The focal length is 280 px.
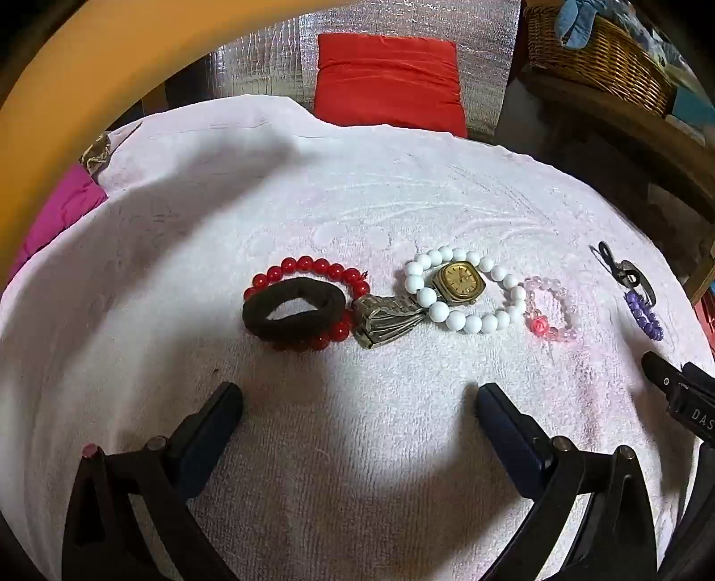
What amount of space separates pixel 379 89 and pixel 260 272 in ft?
2.107

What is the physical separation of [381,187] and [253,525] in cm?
24.0

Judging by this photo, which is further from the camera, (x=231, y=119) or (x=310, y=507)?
(x=231, y=119)

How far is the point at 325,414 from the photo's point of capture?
99 millimetres

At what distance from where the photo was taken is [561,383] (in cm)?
9.9

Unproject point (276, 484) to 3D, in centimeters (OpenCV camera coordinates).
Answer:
(-2.8, 6.3, 8.0)

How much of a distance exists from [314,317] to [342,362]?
2.2 cm

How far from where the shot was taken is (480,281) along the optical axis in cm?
13.7

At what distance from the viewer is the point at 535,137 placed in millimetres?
720

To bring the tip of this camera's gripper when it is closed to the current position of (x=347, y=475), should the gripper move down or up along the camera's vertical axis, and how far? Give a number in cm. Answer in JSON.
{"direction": "down", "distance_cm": 2.4}

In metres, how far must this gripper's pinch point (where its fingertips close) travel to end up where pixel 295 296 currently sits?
0.050

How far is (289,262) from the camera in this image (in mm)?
146

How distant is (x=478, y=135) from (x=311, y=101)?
0.574 meters

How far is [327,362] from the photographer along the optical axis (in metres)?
0.114

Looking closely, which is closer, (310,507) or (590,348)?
(310,507)

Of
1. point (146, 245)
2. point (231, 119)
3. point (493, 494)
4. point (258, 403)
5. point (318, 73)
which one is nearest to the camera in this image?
point (493, 494)

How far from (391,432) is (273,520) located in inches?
2.16

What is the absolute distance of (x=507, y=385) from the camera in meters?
0.102

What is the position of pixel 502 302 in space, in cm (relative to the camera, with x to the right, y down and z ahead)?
(7.7, -0.2, 13.1)

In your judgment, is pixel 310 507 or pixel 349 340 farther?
pixel 349 340

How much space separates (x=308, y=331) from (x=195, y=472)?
0.073 meters

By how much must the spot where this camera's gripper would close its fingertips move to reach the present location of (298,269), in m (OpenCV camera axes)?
(-0.032, -0.055, 0.017)

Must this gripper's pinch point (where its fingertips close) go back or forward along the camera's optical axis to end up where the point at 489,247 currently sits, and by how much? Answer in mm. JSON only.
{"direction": "forward", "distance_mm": 30}

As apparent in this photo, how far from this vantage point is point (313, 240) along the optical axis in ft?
0.546

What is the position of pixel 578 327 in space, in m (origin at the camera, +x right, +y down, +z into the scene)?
(0.128, 0.012, 0.119)

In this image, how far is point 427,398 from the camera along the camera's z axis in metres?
0.101

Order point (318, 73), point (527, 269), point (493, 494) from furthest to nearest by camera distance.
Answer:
point (318, 73) > point (527, 269) > point (493, 494)
